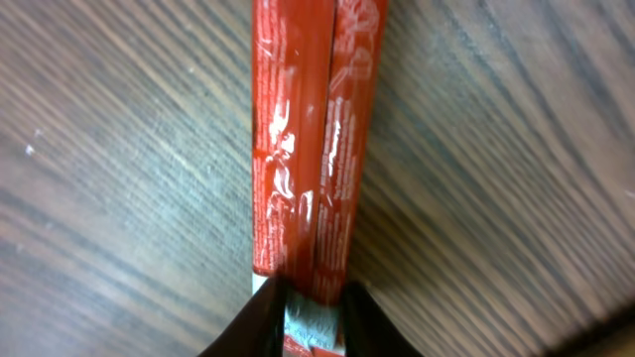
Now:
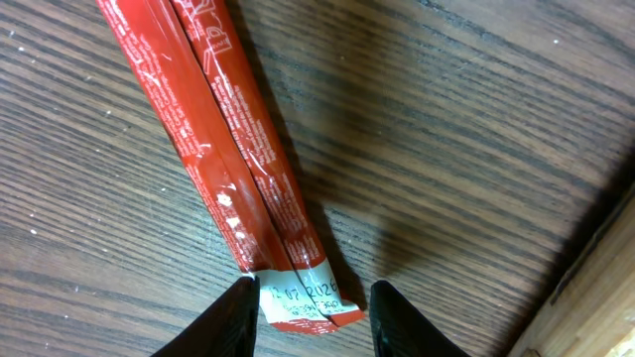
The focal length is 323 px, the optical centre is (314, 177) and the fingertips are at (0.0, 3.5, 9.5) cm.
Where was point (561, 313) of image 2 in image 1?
out of view
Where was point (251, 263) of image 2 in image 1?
[270, 269]
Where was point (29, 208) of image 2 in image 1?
[38, 124]
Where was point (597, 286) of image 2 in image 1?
out of view
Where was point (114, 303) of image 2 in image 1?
[87, 253]
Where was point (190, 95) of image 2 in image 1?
[300, 99]
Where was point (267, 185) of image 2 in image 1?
[328, 217]
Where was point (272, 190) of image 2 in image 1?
[330, 224]
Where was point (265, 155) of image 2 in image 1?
[343, 191]
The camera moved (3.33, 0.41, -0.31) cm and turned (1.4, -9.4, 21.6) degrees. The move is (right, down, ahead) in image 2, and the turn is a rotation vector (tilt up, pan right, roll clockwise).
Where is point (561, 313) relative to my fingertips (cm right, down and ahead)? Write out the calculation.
In image 1: out of view, so can't triangulate
Estimated depth ≈ 8.7 cm
Right of the camera = (x - centre x) · depth / focal length = (561 - 314) · 8.7 / 323 = 6.7 cm
Down from the camera = (y - centre y) · depth / focal length = (313 - 177) · 8.7 / 323 = 3.7 cm
Offset = (right, down, depth) - fingertips = (6.7, 3.7, 8.7) - (0.0, 3.5, 9.5) = (6.7, 0.2, -0.8) cm
Between the fingers? no
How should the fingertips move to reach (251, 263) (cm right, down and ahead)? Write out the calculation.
In image 1: (270, 269)
Lens distortion: small
With the camera's turn undone = (270, 269) rotated by (-1.4, 9.4, -21.6) degrees = (361, 277)
Shift in x = 361 - 251 = 110 px
Pixels from centre = 361 - 314 = 47 px
Depth = (focal length · move right - pixels from centre · move ahead) / shift = (323 · 3.33 - 47 · (-0.31)) / 110 = (1075.59 - (-14.57)) / 110 = 1090.16 / 110 = 9.9 cm
Right of the camera = (x - centre x) · depth / focal length = (251 - 314) · 9.9 / 323 = -1.9 cm
Down from the camera = (y - centre y) · depth / focal length = (263 - 177) · 9.9 / 323 = 2.6 cm
Offset = (right, down, depth) - fingertips = (-1.9, 2.6, 9.9) - (0.0, 3.5, 9.5) = (-1.9, -0.9, 0.4) cm
Between the fingers? maybe
